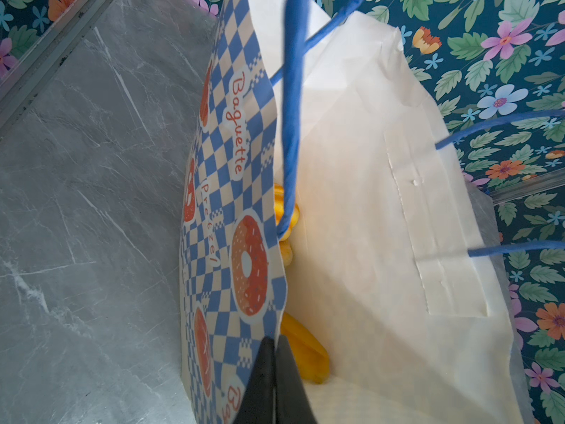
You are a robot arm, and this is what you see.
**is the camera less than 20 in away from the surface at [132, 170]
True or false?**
true

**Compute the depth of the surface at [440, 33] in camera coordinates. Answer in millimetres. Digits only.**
484

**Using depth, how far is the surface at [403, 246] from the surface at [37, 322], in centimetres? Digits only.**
37

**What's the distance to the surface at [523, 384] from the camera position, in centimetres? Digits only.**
58

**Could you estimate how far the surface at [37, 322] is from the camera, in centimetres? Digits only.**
24

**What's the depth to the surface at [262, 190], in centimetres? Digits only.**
9

